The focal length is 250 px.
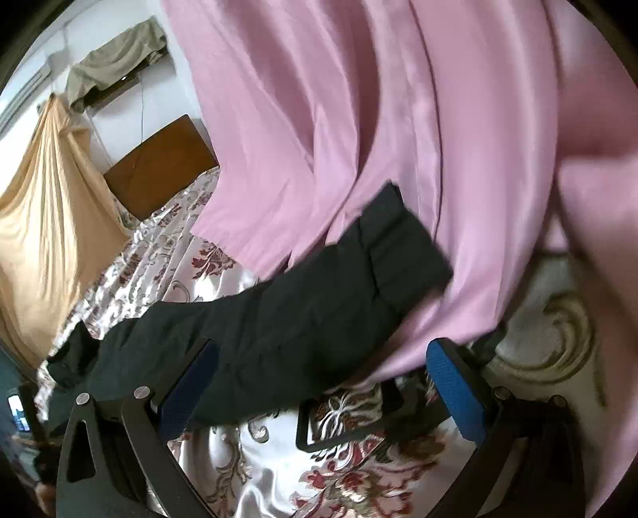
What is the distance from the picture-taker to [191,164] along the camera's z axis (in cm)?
129.6

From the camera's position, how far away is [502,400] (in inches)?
2.07

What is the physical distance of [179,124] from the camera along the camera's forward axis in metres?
1.150

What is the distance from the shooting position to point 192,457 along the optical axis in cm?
14.7

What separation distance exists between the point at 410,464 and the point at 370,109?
1.081ft

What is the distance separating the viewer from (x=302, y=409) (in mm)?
176

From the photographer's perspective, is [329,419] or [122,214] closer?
[329,419]

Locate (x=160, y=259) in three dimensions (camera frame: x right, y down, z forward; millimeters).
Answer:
(-459, -40, 590)

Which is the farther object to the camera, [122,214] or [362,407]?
[122,214]

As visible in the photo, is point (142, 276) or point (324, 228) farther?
point (142, 276)

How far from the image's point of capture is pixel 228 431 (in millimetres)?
171

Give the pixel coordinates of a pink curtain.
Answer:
(379, 119)

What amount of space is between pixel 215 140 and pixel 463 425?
2.202 feet

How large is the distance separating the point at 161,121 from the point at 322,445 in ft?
5.962

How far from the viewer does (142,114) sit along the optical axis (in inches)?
39.86

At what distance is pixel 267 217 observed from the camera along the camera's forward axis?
1.217 ft

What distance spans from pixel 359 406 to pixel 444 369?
0.335 ft

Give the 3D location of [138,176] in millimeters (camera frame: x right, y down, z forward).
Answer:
(-1124, -592, 1110)

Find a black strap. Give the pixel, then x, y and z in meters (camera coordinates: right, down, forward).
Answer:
[358,423], at (0.026, 0.110, 0.154)
